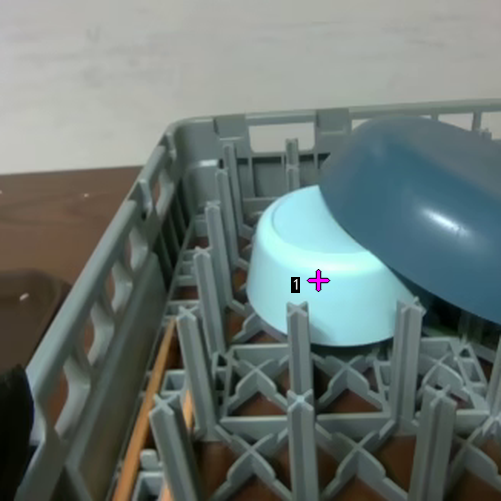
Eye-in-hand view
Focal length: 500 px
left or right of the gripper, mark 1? right
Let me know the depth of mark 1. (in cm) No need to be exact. around 27 centimeters
